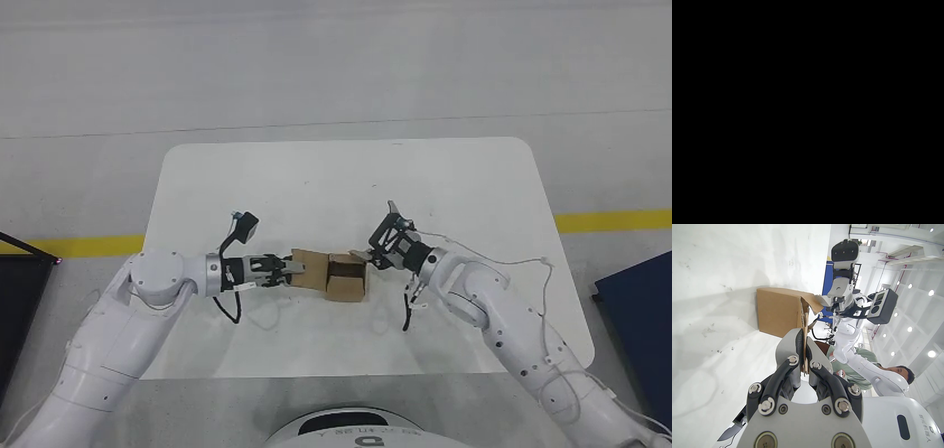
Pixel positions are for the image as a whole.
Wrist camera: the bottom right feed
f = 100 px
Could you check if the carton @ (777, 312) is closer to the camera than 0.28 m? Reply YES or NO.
YES.
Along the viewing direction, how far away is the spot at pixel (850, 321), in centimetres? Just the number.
34.1
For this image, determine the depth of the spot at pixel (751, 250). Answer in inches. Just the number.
5.8
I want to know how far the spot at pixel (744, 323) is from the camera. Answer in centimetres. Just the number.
17.3
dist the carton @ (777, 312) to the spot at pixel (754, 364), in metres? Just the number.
0.130
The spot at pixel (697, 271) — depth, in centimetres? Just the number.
9.5
